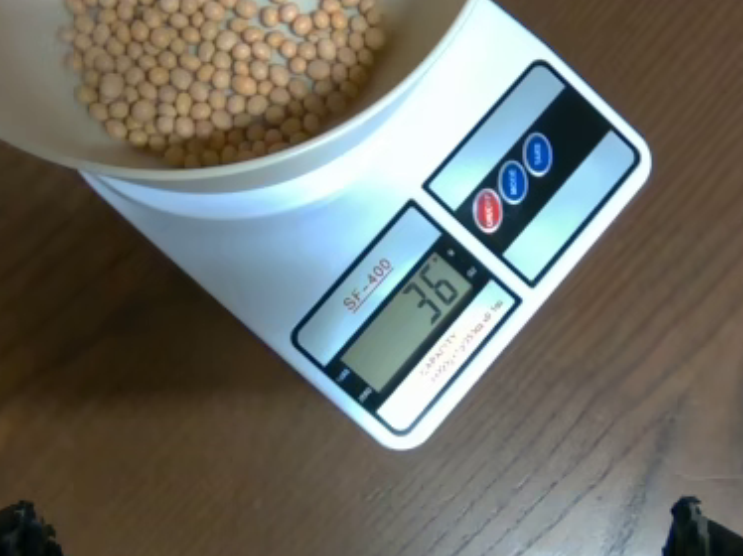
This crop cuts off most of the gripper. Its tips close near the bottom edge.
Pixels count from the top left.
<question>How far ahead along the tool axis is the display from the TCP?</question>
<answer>approx. 14.8 cm</answer>
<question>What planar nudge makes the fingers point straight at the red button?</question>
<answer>right: 4.5 cm; up: 0.7 cm</answer>
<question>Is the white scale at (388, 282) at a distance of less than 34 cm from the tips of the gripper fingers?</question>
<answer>yep</answer>
